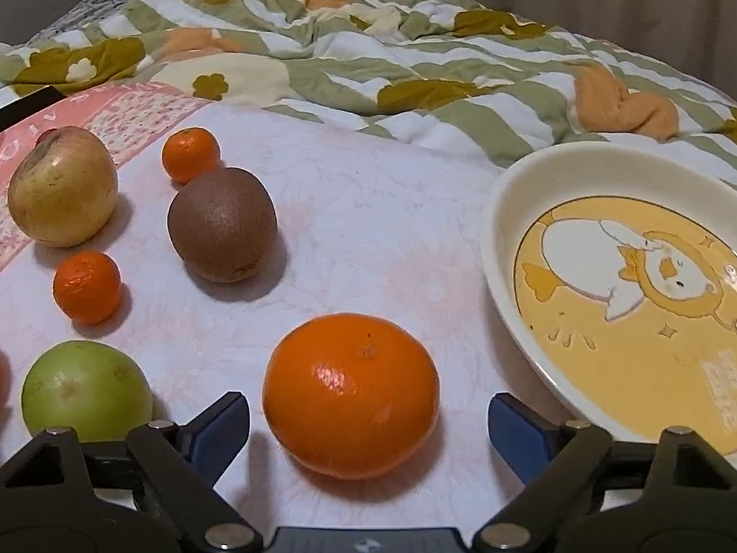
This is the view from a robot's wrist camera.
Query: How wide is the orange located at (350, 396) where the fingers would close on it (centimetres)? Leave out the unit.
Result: 5.7
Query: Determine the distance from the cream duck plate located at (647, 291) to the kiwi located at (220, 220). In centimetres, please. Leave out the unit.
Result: 20.8
